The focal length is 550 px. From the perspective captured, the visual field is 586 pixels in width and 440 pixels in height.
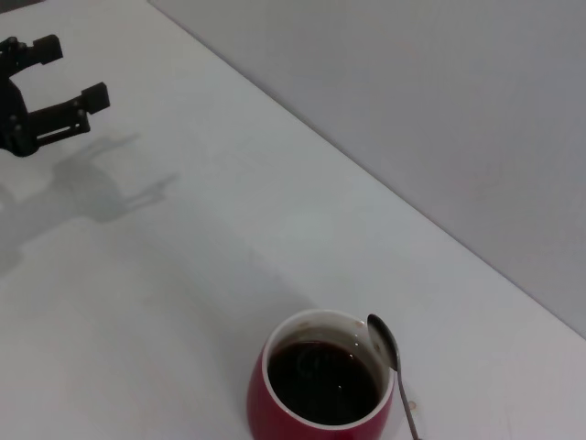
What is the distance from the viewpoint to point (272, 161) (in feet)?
1.86

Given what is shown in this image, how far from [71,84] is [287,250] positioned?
0.32 metres

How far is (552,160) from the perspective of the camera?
405 mm

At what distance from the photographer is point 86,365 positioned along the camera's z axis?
1.324 ft

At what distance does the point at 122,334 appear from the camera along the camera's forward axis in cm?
42.3

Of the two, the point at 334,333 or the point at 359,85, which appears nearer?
the point at 334,333

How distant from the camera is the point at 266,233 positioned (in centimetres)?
50.5

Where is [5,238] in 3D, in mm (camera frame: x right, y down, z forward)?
(-244, 15, 466)

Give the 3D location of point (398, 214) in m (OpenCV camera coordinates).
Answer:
(0.097, -0.007, 0.541)

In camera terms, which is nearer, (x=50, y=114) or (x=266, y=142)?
(x=50, y=114)

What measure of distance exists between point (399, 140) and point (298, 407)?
0.26 metres

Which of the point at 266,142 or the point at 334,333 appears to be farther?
the point at 266,142

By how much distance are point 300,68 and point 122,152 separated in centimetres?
19.9

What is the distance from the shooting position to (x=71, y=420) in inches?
14.87

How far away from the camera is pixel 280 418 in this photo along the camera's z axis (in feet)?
1.06

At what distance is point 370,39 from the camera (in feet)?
1.57

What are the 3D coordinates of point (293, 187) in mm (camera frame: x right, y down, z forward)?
(-6, -33, 547)

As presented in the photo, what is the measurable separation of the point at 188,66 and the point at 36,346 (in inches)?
14.96

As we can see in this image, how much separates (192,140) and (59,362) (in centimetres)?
26.0

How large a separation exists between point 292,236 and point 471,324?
0.17m

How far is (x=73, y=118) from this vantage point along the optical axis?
1.284 ft
